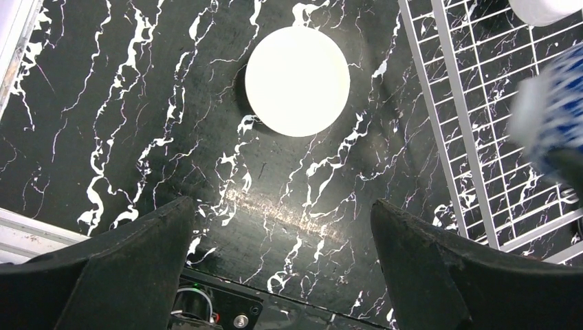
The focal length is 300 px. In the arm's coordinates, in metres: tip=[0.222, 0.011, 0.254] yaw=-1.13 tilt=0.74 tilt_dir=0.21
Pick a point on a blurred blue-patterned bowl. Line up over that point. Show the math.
Blurred blue-patterned bowl: at (557, 110)
Where the gripper would land: (245, 152)
Error right in the image ≈ 0.188 m
Error up in the image ≈ 0.047 m
Image right, in the arm's axes = (cos(yaw), sin(yaw)) = (cos(-1.13), sin(-1.13)) = (0.427, -0.904)
Image up, in the arm's axes = (-sin(yaw), cos(yaw)) = (0.904, 0.427)
Move = error right · image right + error up · image up = 0.188 · (0.427, -0.904) + 0.047 · (0.904, 0.427) = (0.123, -0.150) m
Target = tip + move = (0.222, 0.011) + (0.123, -0.150) = (0.345, -0.139) m
Distance to move = √(0.123² + (-0.150)²) = 0.194 m
Lined up before moving (within 0.02 m)? 0.194 ≥ 0.02, so no
